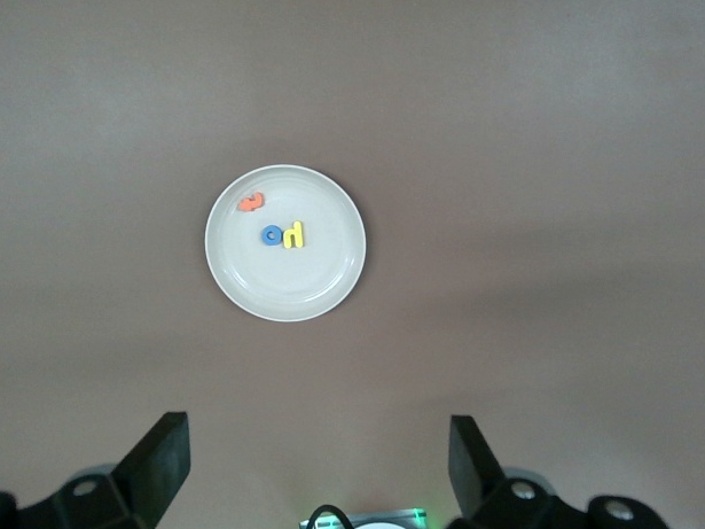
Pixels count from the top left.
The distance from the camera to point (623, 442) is 662 millimetres.
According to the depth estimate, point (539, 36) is 518 millimetres from the camera.
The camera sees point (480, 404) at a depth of 640 millimetres.
